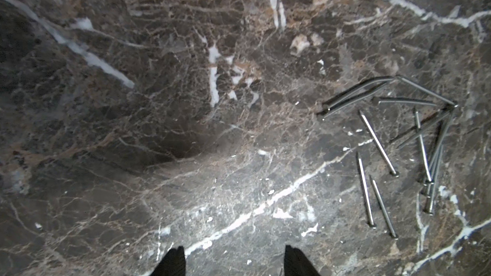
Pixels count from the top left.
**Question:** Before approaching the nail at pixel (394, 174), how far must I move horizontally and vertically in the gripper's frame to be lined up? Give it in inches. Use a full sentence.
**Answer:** It's 5.9 inches to the right and 0.9 inches down in the gripper's frame.

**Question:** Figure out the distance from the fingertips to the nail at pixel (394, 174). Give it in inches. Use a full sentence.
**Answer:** Measured from the fingertips, the nail at pixel (394, 174) is 7.1 inches away.

